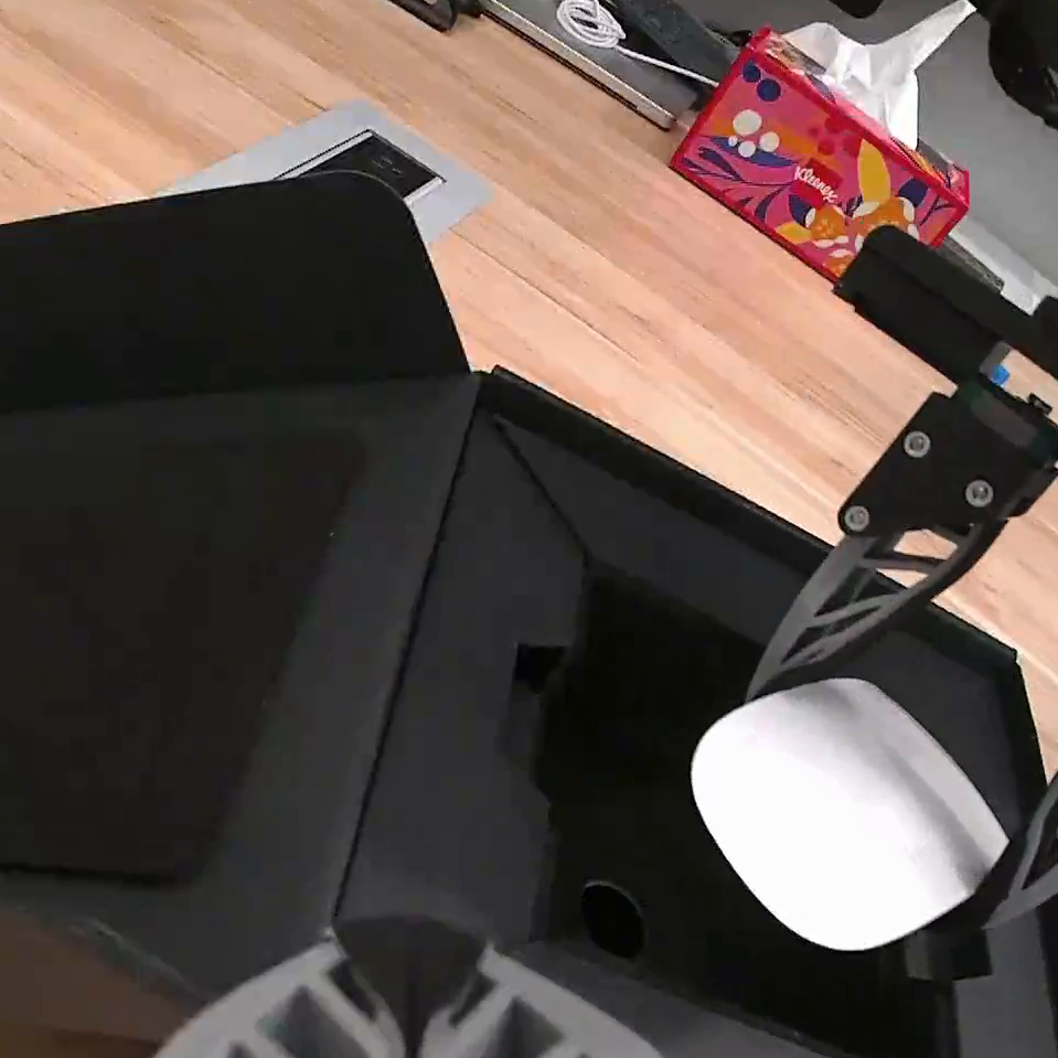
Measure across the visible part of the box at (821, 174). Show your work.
Physical size: about 11.7 cm
Edges: (774, 238), (863, 118)
Size in the image = sqrt((863 - 774)^2 + (238 - 118)^2) = 149 px
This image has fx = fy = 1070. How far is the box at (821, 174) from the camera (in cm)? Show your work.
Depth = focal length * physical size / size in the image = 1070 * 11.7 / 149 = 84.0 cm
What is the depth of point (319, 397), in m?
0.32
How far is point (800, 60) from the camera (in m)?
0.86
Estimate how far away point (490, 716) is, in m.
0.25
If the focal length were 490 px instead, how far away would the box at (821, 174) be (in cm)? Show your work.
Depth = focal length * physical size / size in the image = 490 * 11.7 / 149 = 38.5 cm
